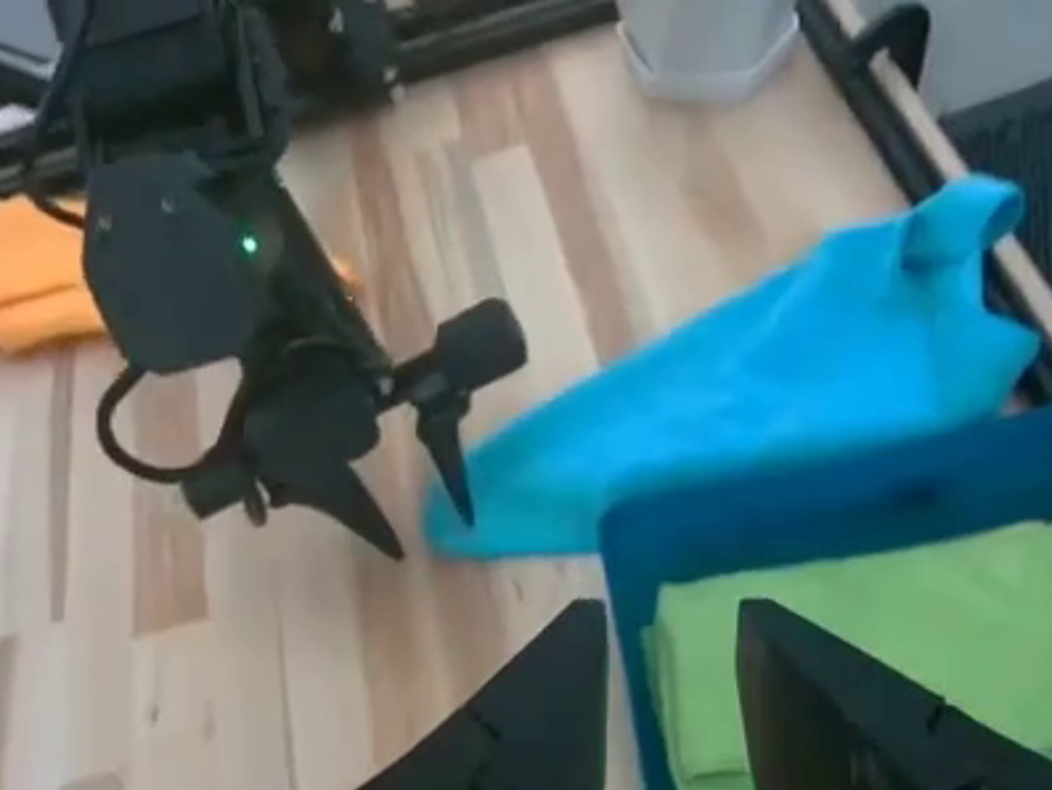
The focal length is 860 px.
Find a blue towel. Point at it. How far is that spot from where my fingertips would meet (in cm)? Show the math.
Where the fingertips would meet: pixel (672, 627), depth ≈ 10.9 cm
Blue towel: pixel (859, 356), depth ≈ 49.8 cm
Forward = object depth − fingertip depth = 49.8 − 10.9 = 38.9 cm
Right of the fingertips ≈ 14.7 cm
Down from the fingertips ≈ -9.0 cm
Total distance = √(forward² + right² + down²) = √(38.9² + 14.7² + (-9.0)²) = 42.5 cm
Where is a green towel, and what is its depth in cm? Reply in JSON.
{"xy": [995, 613], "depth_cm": 37.3}
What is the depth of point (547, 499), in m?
0.491
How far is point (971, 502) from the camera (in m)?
0.451
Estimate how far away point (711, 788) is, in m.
0.353
